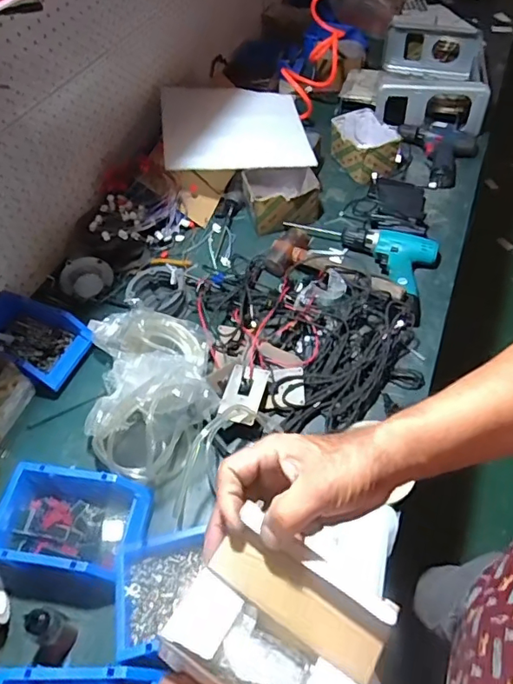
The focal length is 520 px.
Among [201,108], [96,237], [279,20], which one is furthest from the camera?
[279,20]

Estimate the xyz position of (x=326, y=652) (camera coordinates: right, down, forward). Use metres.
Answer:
(0.050, 0.207, 0.401)

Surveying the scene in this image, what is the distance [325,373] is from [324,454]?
17.63 inches

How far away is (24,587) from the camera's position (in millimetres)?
761

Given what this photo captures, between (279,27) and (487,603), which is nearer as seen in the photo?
(487,603)

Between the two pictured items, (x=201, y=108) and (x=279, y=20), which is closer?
(x=201, y=108)

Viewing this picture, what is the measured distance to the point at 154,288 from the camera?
979 millimetres

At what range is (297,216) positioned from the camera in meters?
1.065

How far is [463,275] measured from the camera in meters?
1.917

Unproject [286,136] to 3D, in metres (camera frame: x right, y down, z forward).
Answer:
(0.068, -0.472, 1.118)

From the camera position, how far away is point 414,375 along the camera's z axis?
0.872 m

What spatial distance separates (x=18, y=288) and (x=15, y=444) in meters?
0.282

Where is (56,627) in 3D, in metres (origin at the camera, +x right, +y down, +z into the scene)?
(-0.229, 0.319, 0.680)

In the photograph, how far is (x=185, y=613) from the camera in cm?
40.2

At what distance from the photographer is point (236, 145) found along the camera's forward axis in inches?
42.73

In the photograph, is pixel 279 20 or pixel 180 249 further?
pixel 279 20

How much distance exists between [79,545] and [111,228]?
0.549 m

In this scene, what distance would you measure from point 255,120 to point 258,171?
0.563ft

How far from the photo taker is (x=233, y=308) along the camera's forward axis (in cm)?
93.7

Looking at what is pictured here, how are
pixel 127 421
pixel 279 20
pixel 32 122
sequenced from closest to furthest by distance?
pixel 127 421 < pixel 32 122 < pixel 279 20

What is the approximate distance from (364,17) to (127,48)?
0.949m

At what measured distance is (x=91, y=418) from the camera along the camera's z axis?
0.814 m

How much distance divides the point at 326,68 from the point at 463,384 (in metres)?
1.199
